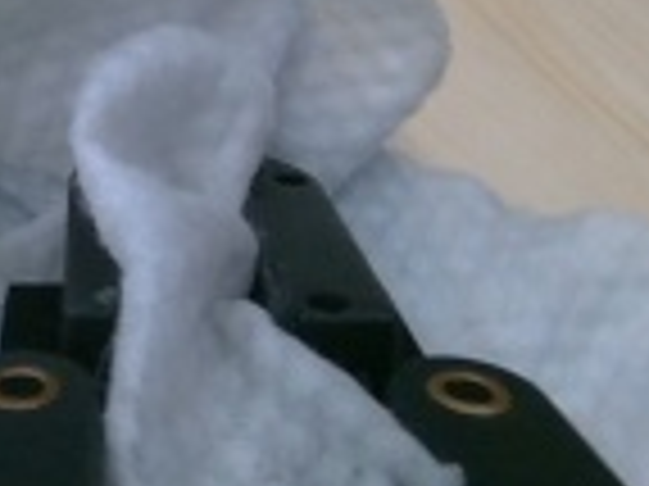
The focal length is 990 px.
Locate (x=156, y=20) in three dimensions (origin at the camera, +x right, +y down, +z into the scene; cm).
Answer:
(-1.7, -2.3, 10.0)

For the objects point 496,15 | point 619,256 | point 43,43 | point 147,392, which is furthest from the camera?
point 496,15

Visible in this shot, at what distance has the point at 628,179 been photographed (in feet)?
0.507

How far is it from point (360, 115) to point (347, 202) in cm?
1.8

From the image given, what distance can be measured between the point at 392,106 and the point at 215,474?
0.061 meters

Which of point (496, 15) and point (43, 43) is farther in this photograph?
point (496, 15)

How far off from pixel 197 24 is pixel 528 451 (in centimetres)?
5.6

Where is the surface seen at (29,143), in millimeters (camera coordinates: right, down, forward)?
(-31, -10, 101)

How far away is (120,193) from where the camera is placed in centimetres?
8.6

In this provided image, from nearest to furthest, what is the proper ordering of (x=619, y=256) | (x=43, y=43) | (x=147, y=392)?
(x=147, y=392)
(x=43, y=43)
(x=619, y=256)

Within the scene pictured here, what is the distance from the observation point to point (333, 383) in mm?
73

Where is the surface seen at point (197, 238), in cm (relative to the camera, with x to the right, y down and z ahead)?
(-1.1, 0.0, 8.4)

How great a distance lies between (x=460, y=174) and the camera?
14.7 cm

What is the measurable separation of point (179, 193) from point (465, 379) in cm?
3.1

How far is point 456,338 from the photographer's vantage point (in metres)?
0.115

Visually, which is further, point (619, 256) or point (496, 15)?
point (496, 15)

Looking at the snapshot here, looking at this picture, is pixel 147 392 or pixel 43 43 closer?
pixel 147 392

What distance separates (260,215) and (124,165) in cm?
1.4

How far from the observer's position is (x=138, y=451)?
2.59 inches

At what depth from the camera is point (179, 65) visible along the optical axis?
0.096 m

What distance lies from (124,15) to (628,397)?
0.064 m

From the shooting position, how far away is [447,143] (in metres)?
0.155

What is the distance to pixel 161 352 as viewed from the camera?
73 millimetres
